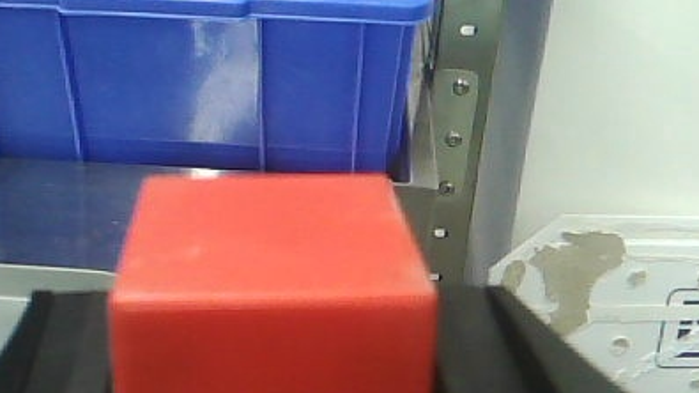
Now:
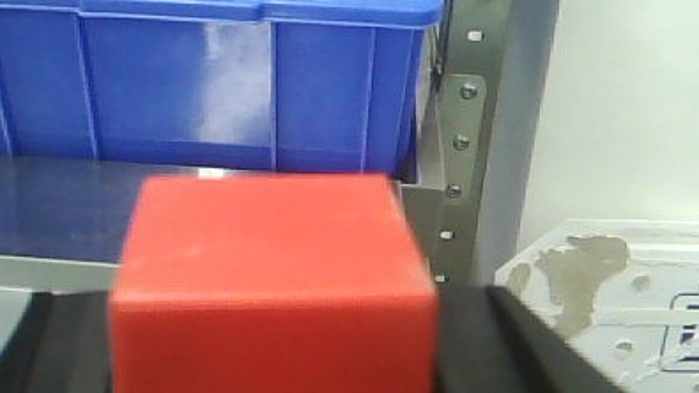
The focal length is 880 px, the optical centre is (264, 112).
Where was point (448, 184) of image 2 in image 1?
[441, 182]
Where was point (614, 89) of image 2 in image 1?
[609, 83]
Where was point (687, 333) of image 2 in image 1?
[684, 329]
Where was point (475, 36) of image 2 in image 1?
[467, 30]
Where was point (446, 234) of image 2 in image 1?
[439, 232]
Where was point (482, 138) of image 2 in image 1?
[475, 135]
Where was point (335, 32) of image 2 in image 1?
[324, 29]
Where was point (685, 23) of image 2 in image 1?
[681, 16]
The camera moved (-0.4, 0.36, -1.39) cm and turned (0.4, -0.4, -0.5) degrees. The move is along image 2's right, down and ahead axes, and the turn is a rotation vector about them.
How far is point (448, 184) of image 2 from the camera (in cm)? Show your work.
Match in image 1: (441, 182)
Lens distortion: small
With the camera's turn undone = (441, 182) rotated by (-0.4, 0.4, 0.5) degrees = (447, 190)
Disparity in y = 190 - 184 = 6 px, too small to triangulate
Depth ≈ 77.9 cm
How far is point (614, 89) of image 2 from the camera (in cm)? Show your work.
Match in image 1: (609, 83)
Lens distortion: small
With the camera's turn undone = (609, 83) rotated by (-0.4, 0.4, 0.5) degrees = (616, 92)
Disparity in y = 92 - 89 = 3 px, too small to triangulate
Depth ≈ 81.3 cm
